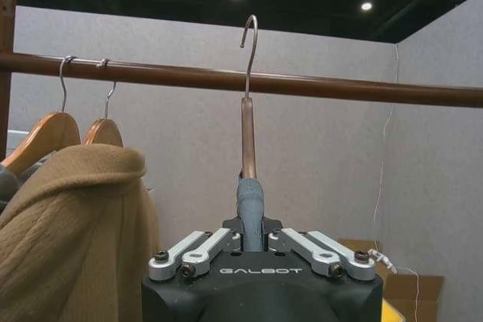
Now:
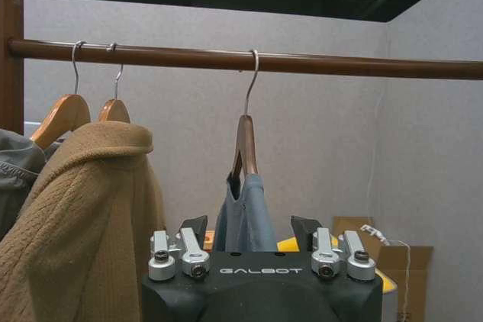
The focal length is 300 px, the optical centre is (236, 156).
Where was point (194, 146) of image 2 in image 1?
[198, 162]
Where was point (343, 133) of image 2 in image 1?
[350, 153]
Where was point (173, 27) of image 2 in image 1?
[182, 42]
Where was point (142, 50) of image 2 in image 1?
[135, 67]
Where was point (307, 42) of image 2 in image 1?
[315, 61]
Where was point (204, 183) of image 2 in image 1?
[207, 199]
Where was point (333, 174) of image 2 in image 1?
[339, 194]
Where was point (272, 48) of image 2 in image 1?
[280, 66]
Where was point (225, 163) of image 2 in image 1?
[229, 180]
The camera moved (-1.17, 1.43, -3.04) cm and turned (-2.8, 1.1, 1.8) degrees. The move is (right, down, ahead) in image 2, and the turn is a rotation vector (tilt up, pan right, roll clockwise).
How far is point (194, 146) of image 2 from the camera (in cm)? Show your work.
In image 1: (198, 162)
Lens distortion: small
Corrected for the turn = (198, 162) rotated by (2.8, -1.1, -1.8) degrees = (192, 149)
Shift in y = 149 − 146 = 3 px, too small to triangulate
Depth ≈ 210.0 cm
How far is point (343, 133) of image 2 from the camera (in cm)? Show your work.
In image 1: (350, 153)
Lens distortion: small
Corrected for the turn = (350, 153) rotated by (2.8, -1.1, -1.8) degrees = (343, 135)
Shift in y = 135 − 133 = 2 px, too small to triangulate
Depth ≈ 211.2 cm
